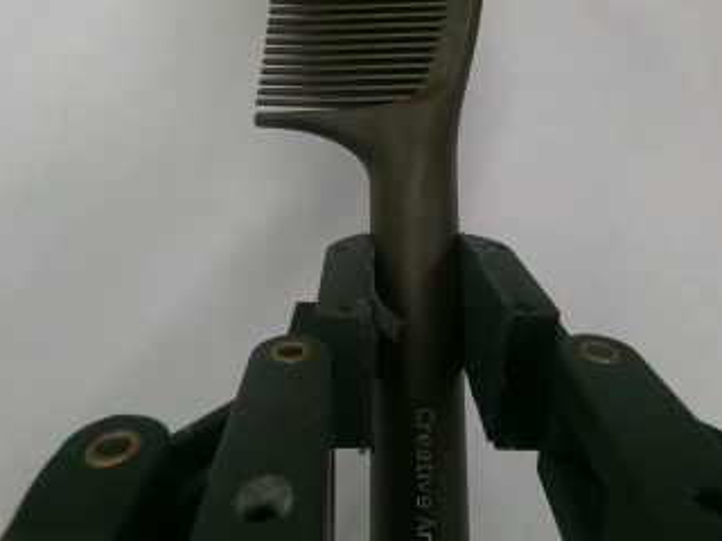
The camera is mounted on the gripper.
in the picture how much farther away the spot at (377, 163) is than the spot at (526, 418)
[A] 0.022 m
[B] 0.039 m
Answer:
[A] 0.022 m
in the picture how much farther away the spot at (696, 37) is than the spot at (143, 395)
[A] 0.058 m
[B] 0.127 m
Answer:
[A] 0.058 m
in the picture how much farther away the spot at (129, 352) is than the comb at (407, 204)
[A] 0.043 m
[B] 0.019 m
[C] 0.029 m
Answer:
[A] 0.043 m
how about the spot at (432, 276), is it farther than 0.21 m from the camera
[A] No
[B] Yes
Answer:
[A] No
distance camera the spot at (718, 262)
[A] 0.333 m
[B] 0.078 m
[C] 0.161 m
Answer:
[C] 0.161 m
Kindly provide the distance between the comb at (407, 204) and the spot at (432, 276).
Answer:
0.015 m.
